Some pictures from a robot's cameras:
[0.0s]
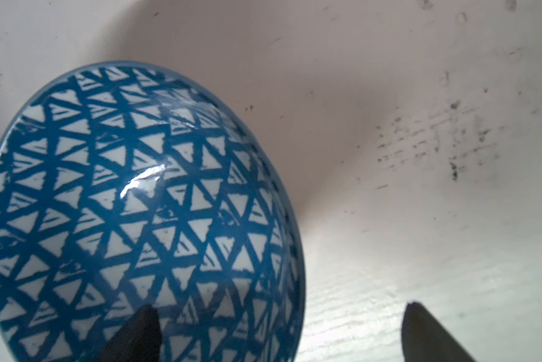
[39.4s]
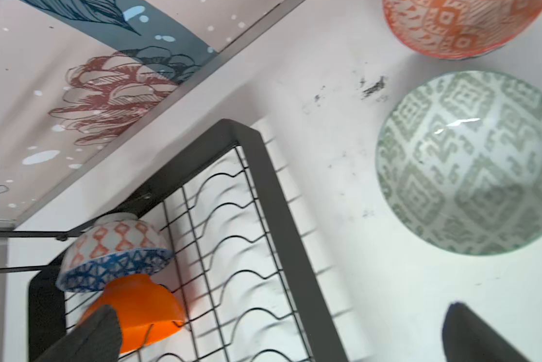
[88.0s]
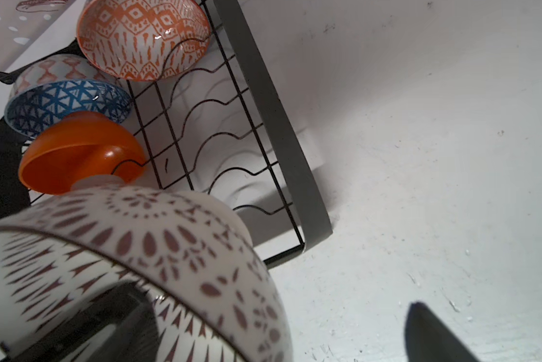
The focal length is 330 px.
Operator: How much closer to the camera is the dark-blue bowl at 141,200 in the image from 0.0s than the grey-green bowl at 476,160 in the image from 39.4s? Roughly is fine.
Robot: 12 cm
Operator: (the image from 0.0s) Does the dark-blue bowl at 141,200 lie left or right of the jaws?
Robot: left
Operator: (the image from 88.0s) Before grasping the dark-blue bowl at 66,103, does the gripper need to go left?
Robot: yes
